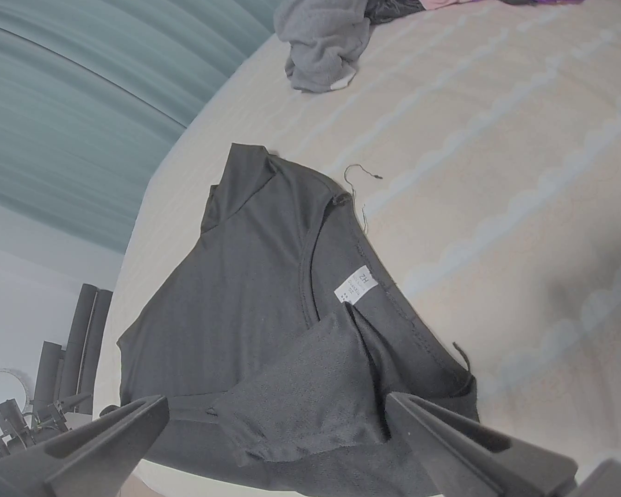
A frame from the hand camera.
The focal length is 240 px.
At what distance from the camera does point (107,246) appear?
198.3 cm
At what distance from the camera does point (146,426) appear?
5.7 cm
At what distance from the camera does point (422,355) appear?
13.1 cm
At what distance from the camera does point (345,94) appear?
30.1 cm
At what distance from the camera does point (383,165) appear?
21.5 cm
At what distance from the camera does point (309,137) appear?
30.7 cm
